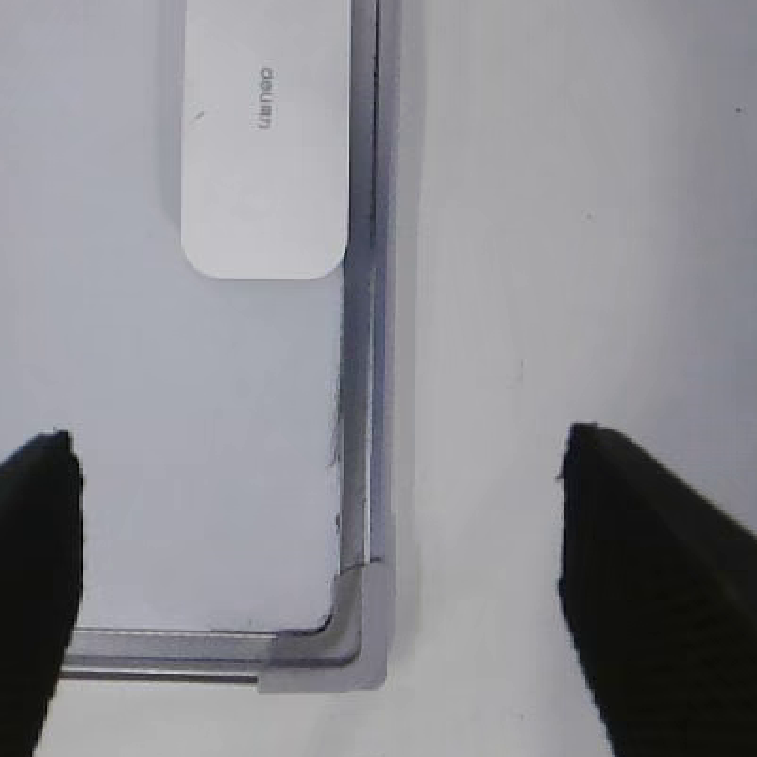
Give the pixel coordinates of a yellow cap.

not in this picture

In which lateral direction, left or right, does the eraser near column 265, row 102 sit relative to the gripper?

left

